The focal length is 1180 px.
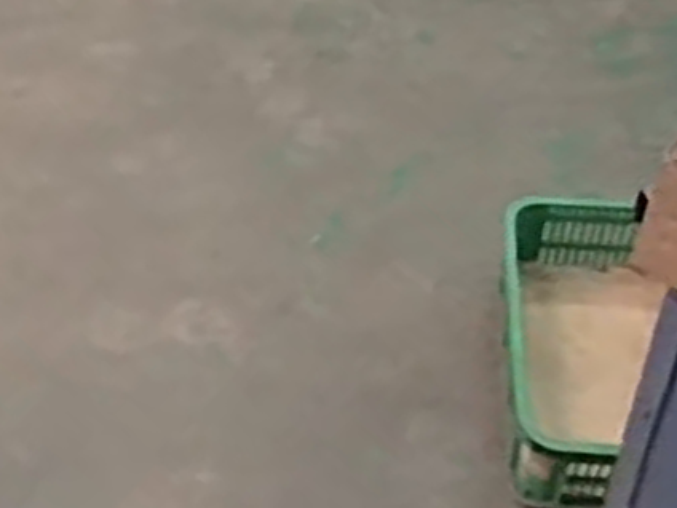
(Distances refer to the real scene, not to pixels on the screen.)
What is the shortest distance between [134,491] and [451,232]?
633 millimetres

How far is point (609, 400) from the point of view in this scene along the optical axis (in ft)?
5.112

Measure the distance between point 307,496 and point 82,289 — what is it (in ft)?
1.754

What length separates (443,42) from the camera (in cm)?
208.6

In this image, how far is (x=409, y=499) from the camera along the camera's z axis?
1.469m

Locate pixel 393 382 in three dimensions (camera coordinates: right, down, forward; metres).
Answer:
(0.073, 0.171, 1.563)

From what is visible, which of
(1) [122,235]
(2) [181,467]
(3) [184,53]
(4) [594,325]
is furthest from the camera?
(3) [184,53]

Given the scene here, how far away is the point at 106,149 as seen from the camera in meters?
1.942

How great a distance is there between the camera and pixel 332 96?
2011 millimetres

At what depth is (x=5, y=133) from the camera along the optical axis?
1863mm

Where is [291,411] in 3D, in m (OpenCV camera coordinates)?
(-0.062, 0.206, 1.534)

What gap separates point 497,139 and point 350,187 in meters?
0.260

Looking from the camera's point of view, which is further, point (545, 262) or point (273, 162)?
point (273, 162)

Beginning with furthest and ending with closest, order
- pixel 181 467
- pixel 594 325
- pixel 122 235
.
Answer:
pixel 122 235
pixel 594 325
pixel 181 467

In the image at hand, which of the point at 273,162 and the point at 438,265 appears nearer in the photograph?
the point at 438,265

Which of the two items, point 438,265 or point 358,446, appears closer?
point 358,446

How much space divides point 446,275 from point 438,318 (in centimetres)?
9.7

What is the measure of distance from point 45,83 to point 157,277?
38.9 cm

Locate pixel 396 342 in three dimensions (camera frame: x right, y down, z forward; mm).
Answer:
(80, 122, 1617)

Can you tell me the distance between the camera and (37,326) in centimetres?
169.9

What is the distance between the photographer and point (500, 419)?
153.7 cm

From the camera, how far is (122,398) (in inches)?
60.63

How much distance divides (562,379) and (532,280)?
183mm
